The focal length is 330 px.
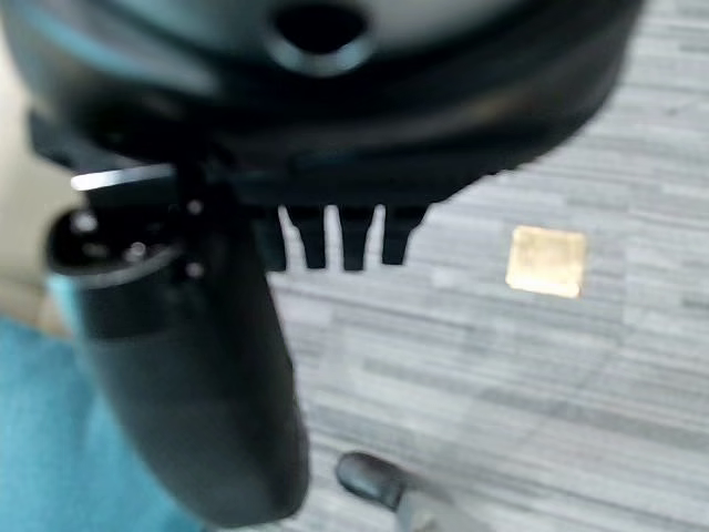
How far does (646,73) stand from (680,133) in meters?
0.144

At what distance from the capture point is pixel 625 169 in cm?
63.5

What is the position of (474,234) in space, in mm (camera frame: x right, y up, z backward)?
(238, 84, -658)

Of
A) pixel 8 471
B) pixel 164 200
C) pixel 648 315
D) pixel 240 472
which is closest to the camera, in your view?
pixel 164 200

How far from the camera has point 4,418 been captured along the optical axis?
381 millimetres

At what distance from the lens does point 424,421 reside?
600 millimetres

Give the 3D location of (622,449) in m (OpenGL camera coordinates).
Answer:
(0.439, -0.282, -0.544)

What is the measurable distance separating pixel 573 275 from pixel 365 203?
669 mm

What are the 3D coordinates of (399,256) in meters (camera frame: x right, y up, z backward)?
(0.018, 0.008, -0.131)

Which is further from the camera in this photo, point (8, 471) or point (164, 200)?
point (8, 471)

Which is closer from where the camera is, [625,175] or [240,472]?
[240,472]

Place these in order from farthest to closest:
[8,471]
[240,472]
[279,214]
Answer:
[8,471]
[279,214]
[240,472]

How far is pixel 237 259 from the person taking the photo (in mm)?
68

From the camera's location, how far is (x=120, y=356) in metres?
0.062

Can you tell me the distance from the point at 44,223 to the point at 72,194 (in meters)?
0.055

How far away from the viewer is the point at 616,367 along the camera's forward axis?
570mm

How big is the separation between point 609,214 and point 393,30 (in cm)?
75.3

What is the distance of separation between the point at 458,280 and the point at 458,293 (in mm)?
24

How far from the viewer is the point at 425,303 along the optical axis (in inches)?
25.41

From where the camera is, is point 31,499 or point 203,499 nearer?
point 203,499

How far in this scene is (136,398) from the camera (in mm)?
67

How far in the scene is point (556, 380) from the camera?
0.581m
